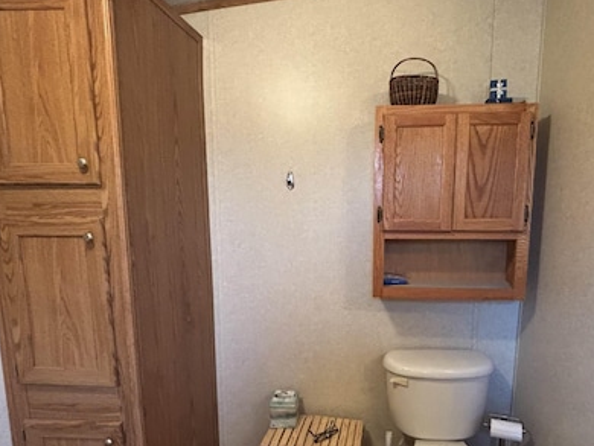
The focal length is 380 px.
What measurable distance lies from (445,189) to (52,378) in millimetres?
1538

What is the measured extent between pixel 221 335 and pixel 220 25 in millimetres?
1461

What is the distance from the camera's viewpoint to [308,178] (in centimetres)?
180

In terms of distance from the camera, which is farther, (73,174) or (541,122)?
(541,122)

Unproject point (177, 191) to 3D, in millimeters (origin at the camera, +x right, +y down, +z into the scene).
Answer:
(-465, -116, 1615)

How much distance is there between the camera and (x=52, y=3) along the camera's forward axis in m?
1.24

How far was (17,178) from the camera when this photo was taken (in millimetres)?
1296

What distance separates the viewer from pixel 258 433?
1.91 metres

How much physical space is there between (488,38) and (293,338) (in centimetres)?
162

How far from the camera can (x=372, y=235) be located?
166 cm

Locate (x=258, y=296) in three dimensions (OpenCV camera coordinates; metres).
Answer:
(-0.18, 0.37, 1.88)

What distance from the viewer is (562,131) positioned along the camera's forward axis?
53.0 inches

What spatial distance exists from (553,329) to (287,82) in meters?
1.54

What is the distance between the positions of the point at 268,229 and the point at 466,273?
0.95m

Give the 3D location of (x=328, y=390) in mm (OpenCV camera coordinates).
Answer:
(166, 856, 1837)

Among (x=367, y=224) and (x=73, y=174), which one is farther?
(x=367, y=224)

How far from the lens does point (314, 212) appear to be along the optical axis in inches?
71.0

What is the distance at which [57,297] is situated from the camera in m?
1.31

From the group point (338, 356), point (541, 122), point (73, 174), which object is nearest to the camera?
point (73, 174)

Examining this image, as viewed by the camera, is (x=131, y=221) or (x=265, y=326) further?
(x=265, y=326)

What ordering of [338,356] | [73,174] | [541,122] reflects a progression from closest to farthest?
[73,174]
[541,122]
[338,356]

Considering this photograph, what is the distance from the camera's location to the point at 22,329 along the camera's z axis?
1.33m

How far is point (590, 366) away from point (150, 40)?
1833 millimetres
